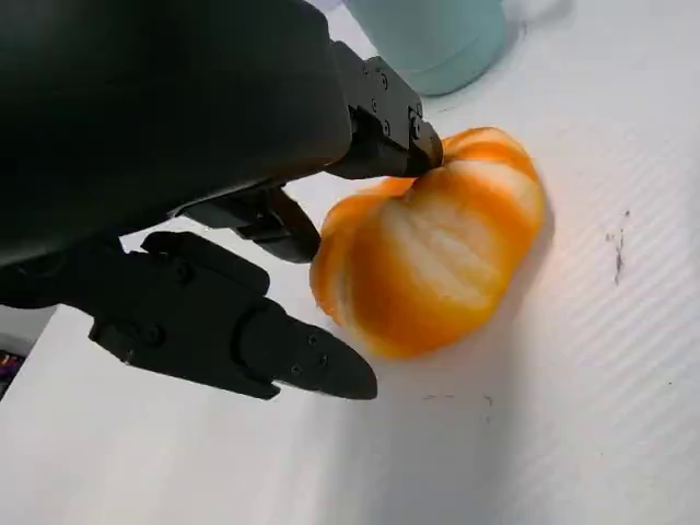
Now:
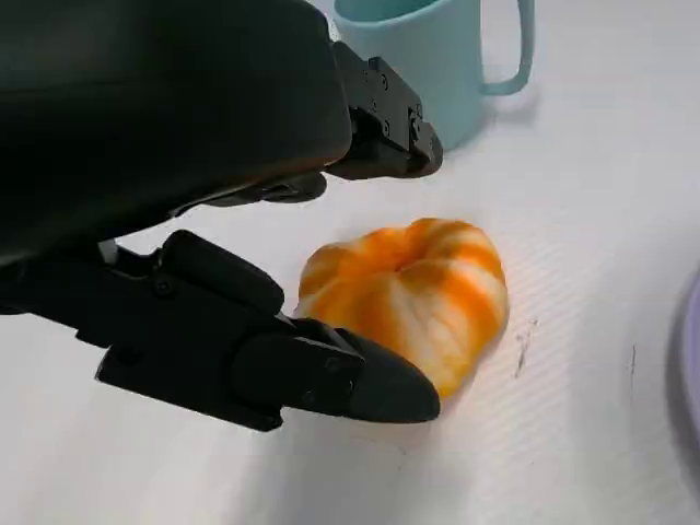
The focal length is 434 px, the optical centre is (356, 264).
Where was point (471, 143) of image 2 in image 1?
[503, 65]
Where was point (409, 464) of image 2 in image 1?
[500, 414]
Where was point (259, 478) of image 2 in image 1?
[328, 465]
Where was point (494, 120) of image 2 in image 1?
[525, 31]
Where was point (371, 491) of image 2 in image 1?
[458, 456]
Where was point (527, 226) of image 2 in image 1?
[589, 119]
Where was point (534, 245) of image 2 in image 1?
[602, 135]
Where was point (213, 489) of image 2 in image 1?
[281, 486]
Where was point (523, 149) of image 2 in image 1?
[564, 48]
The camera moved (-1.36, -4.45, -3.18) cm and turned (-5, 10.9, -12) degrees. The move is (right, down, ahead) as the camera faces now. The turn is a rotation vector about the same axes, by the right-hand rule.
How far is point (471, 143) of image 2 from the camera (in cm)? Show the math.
In image 1: (503, 65)
Lens distortion: small
Corrected for the turn = (503, 65) rotated by (5, -10.9, 12) degrees = (461, 56)
Parallax in y = 56 - 143 = -87 px
Pixels from centre = 56 - 264 = -208 px
Depth = (focal length × move down - pixels from centre × move ahead) / parallax = (434 × (-4.45) - (-208) × (-3.18)) / (-87) = (-1931.3 - 661.44) / (-87) = -2592.74 / (-87) = 29.8 cm
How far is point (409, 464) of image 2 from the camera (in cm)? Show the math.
In image 1: (500, 414)
Lens distortion: small
Corrected for the turn = (500, 414) rotated by (5, -10.9, 12) degrees = (383, 385)
Parallax in y = 385 - 464 = -79 px
Pixels from centre = 385 - 264 = 121 px
Depth = (focal length × move down - pixels from centre × move ahead) / parallax = (434 × (-4.45) - 121 × (-3.18)) / (-79) = (-1931.3 - (-384.78)) / (-79) = -1546.52 / (-79) = 19.6 cm
